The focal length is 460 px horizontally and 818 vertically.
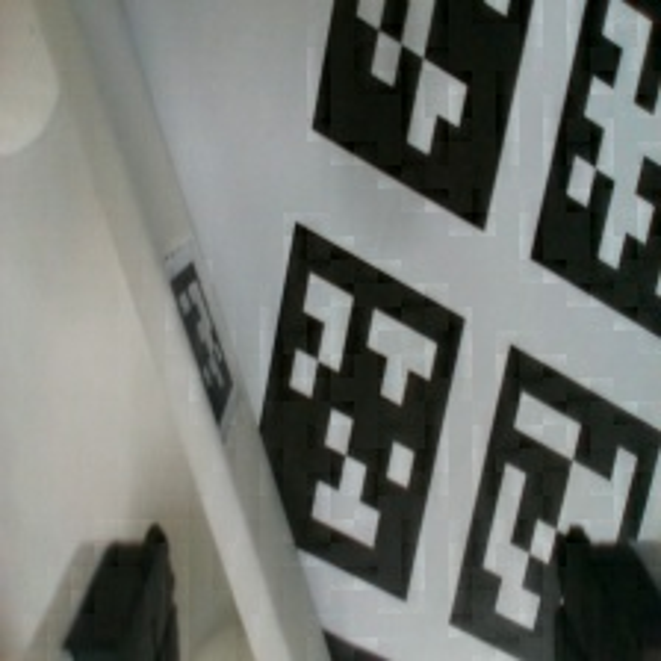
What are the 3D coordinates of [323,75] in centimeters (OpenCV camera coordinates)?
(-0.3, -3.6, 11.8)

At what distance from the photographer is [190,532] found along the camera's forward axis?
12.3 cm

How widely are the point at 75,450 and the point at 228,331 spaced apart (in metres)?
0.042

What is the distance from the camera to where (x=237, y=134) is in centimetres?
11.8

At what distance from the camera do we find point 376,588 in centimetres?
13.3

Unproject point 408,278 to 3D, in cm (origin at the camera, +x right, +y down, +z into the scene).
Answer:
(2.0, -0.7, 12.4)

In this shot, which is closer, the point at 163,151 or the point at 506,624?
the point at 163,151

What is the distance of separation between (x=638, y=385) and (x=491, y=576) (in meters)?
0.051

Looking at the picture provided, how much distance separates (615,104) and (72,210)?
139 millimetres

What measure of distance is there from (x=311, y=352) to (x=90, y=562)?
0.062m

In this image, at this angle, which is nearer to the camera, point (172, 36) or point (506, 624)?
point (172, 36)

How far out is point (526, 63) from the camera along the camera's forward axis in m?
0.121

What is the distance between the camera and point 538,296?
0.417 feet

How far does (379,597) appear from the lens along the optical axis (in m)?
0.133

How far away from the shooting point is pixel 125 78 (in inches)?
4.00

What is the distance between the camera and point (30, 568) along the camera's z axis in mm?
121

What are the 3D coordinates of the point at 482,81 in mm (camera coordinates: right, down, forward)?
(38, -35, 121)

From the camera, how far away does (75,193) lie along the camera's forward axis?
11.4cm

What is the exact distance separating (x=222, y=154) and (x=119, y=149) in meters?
0.034

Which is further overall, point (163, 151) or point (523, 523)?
point (523, 523)

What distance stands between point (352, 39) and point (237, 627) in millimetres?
90
